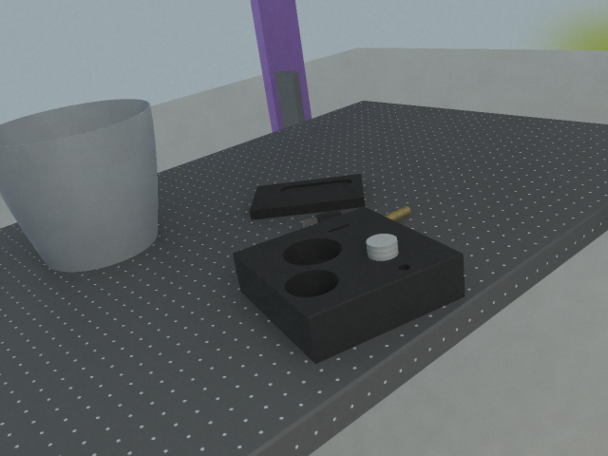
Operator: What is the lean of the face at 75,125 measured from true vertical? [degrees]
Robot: 7
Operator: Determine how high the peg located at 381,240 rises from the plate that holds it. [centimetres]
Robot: 1.1
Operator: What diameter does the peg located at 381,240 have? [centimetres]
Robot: 2.3
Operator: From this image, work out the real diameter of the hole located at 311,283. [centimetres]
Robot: 3.9
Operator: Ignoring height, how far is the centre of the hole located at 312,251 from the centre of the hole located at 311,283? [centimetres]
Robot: 5.2
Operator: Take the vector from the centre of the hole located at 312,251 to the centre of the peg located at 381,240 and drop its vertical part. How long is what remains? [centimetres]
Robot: 5.8
